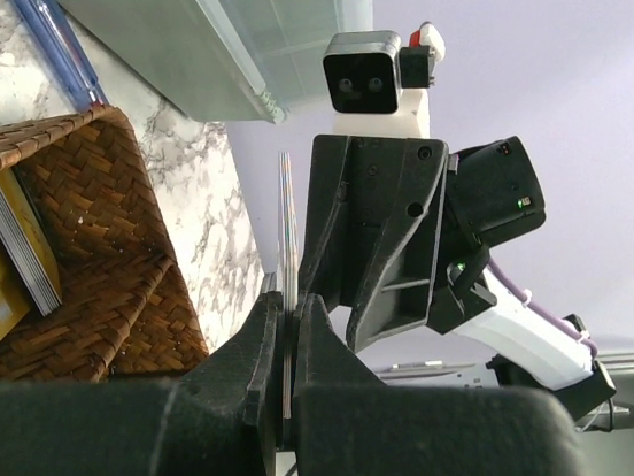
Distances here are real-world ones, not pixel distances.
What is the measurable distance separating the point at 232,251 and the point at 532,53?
50.2cm

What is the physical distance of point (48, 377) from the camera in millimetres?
188

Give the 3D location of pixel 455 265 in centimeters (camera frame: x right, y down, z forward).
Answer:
(10.7, 2.1, 34.8)

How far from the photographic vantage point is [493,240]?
0.337 m

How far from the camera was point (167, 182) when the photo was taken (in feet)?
1.499

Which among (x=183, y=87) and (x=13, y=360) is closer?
(x=13, y=360)

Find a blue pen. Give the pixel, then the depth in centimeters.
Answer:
(58, 40), 28.3 centimeters

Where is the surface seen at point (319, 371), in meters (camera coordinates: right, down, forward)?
(0.001, 0.025, 0.083)

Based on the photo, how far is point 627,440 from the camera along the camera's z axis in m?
2.379

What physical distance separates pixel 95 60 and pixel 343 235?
0.826ft

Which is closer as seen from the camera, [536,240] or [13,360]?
[13,360]

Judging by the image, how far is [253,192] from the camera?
0.763 metres

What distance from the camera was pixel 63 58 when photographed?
0.290 m

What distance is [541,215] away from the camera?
0.315 metres

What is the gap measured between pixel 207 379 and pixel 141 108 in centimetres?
39.9

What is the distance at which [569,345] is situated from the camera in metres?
0.445

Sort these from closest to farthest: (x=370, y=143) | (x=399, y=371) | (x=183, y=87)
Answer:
(x=370, y=143), (x=183, y=87), (x=399, y=371)

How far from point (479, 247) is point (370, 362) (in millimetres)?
704
